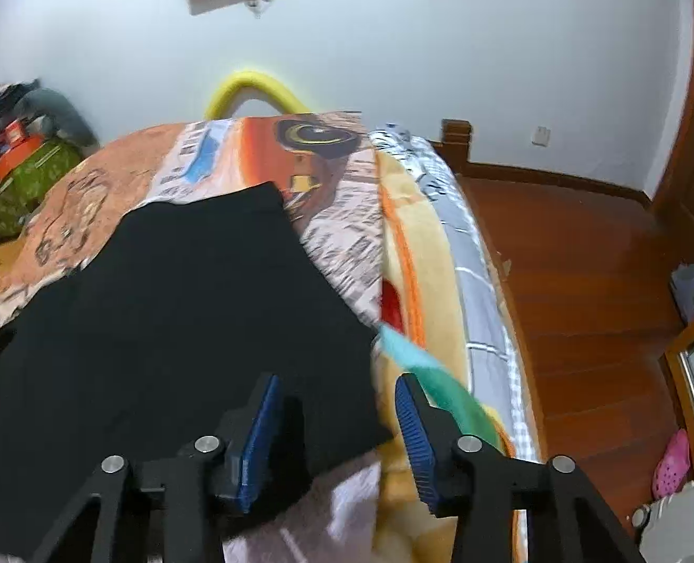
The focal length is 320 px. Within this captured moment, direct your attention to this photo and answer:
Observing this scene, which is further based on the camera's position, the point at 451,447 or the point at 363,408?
the point at 363,408

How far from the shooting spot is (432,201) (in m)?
0.411

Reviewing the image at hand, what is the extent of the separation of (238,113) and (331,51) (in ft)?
1.511

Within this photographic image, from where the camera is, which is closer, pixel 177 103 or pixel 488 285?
pixel 488 285

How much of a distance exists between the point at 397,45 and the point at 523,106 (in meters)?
0.587

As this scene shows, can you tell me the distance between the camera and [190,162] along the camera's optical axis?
0.479 m

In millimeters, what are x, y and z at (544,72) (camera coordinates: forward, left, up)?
(961, -824, 889)

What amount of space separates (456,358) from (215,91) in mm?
1361

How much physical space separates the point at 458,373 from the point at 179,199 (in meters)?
0.392

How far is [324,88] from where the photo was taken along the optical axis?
112.4cm

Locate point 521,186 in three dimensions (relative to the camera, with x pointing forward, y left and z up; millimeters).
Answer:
(1355, -839, 468)

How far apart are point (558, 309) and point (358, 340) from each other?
99.7 cm

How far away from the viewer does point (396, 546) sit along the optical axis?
4.68 inches

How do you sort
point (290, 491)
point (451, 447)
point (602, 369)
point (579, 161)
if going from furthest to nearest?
point (579, 161)
point (602, 369)
point (290, 491)
point (451, 447)

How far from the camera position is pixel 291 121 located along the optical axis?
0.506 metres

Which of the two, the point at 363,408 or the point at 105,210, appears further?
the point at 105,210

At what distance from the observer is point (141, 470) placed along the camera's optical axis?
0.059 metres

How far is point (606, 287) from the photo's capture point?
3.096 feet

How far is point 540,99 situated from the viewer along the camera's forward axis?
1060 millimetres

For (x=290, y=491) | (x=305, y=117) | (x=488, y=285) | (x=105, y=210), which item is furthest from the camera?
(x=305, y=117)

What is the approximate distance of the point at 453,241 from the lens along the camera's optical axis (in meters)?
0.341

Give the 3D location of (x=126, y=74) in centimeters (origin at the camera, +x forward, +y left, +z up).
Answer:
(96.6, 95.2, 94.5)

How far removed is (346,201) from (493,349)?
20.9 centimetres
